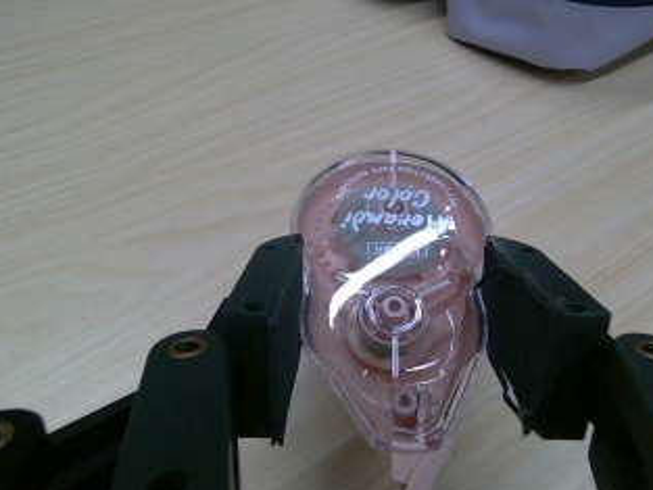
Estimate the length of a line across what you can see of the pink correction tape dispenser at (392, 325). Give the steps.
Actual size ≈ 3.7 cm
Endpoints: (305, 325), (482, 325)
Apparent size = 482 − 305 = 177 px
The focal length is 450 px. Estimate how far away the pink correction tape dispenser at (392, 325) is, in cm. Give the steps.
Depth = focal length × actual size ÷ apparent size = 450 × 3.7 ÷ 177 = 9.4 cm
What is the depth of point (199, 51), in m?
0.264
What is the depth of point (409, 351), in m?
0.090
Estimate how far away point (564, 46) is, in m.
0.241
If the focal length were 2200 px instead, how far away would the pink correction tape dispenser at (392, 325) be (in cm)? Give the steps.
Depth = focal length × actual size ÷ apparent size = 2200 × 3.7 ÷ 177 = 46.0 cm
